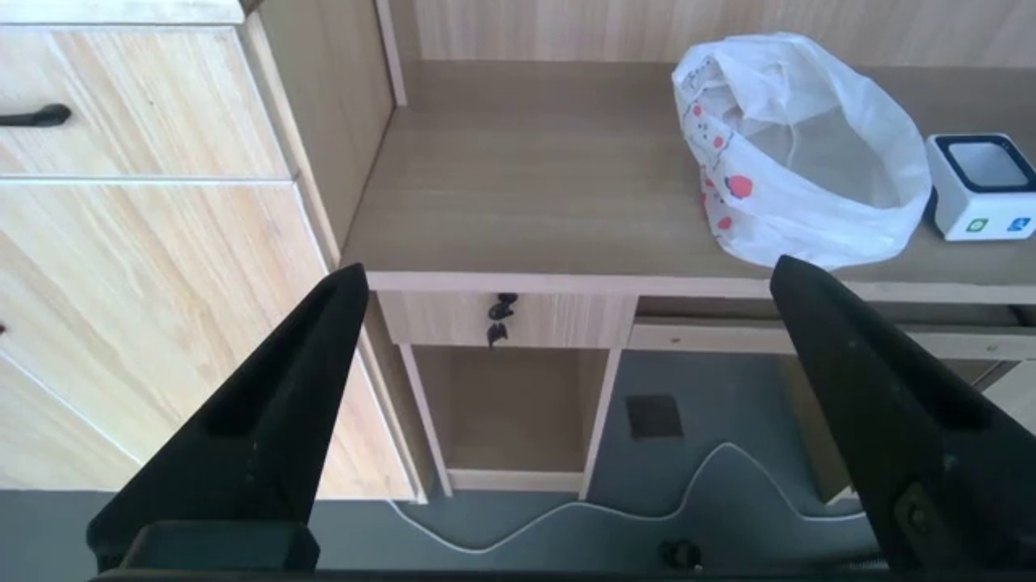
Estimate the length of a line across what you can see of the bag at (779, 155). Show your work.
Physical span ≈ 24.9 cm
Edge pixels: (700, 173), (915, 125)
Span in pixels = √((915 − 700)² + (173 − 125)²) = 220 px
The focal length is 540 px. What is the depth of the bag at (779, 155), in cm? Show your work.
Depth = focal length × physical span / span in pixels = 540 × 24.9 / 220 = 61.1 cm
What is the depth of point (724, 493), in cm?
106.9
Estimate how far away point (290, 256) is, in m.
0.53
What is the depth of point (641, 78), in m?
0.80
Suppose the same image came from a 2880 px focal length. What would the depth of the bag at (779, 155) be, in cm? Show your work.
Depth = focal length × physical span / span in pixels = 2880 × 24.9 / 220 = 326.0 cm
